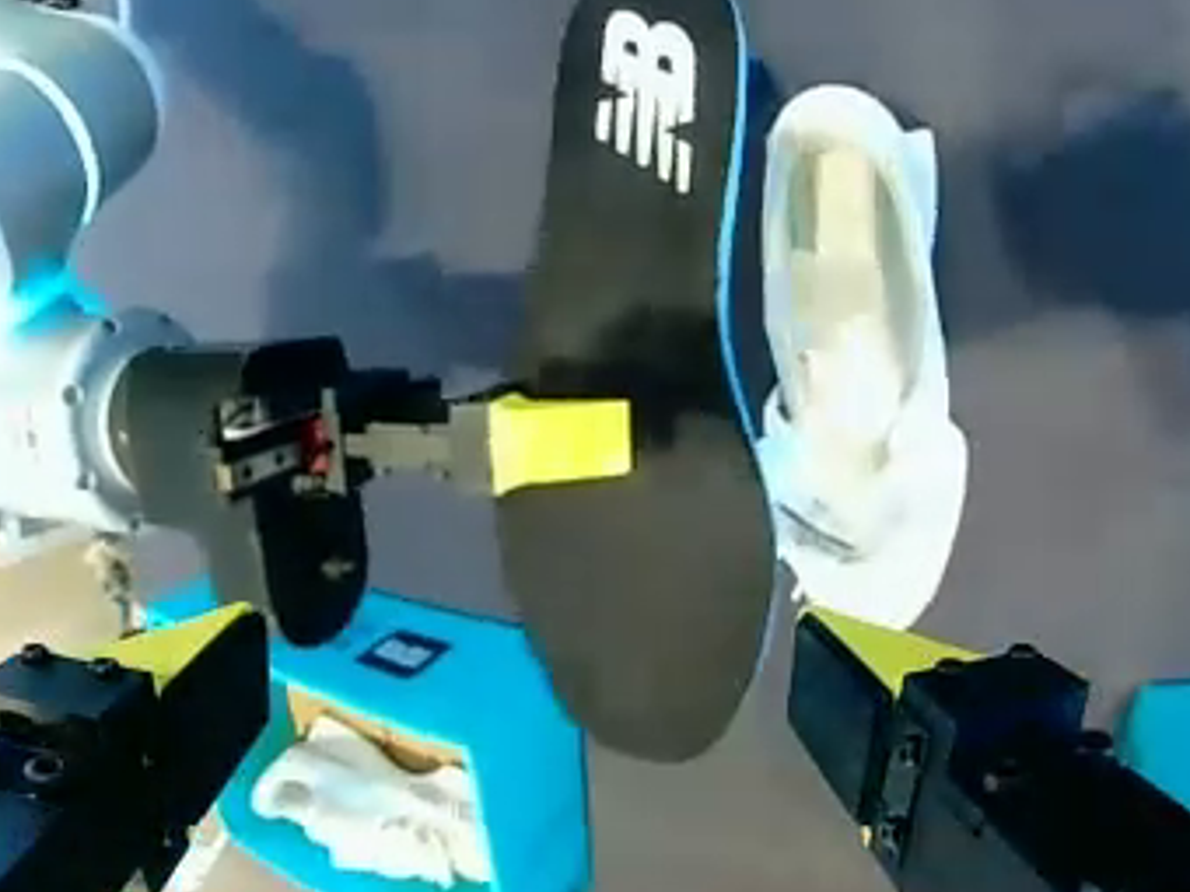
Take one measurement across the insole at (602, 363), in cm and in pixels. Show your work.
Physical size ≈ 6.7 cm
Endpoints: (512, 368), (732, 356)
Size in the image = sqrt((732 - 512)^2 + (368 - 356)^2) = 220 px
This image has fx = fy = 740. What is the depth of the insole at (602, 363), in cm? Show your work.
Distance = focal length * physical size / size in the image = 740 * 6.7 / 220 = 22.5 cm
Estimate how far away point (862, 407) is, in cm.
31.0
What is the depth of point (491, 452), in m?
0.206
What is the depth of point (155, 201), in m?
0.682
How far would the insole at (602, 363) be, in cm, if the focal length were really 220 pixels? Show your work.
Distance = focal length * physical size / size in the image = 220 * 6.7 / 220 = 6.7 cm
